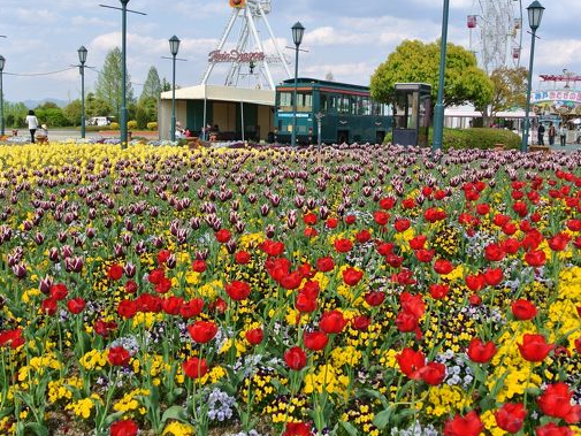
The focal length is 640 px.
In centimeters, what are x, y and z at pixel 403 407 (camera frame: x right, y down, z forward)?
(60, 101, 339)

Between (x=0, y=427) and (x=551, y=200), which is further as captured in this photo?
(x=551, y=200)

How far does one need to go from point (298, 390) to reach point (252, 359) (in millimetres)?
319

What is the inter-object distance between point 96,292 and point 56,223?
243cm

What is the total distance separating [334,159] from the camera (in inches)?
452

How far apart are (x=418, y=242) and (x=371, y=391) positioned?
4.19 ft

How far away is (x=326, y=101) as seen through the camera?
3012 centimetres

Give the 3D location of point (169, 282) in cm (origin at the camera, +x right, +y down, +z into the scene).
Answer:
(-70, 37, 369)

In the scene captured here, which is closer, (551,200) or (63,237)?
(63,237)

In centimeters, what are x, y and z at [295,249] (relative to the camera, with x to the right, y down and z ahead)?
(4, 30, 607)

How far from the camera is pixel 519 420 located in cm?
225

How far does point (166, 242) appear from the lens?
6642 mm

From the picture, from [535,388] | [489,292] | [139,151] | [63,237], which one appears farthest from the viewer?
[139,151]

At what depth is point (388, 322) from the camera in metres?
4.38

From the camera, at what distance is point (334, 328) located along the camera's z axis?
2.88 metres

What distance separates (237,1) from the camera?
169 ft

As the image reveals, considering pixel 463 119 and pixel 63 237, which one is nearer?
pixel 63 237

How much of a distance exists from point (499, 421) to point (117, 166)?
28.9 ft

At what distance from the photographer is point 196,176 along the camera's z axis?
976cm

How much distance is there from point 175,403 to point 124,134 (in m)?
16.2

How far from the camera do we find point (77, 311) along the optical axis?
140 inches

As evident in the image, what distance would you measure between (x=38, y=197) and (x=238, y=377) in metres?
5.35

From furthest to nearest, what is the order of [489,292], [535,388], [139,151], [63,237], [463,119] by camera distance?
1. [463,119]
2. [139,151]
3. [63,237]
4. [489,292]
5. [535,388]
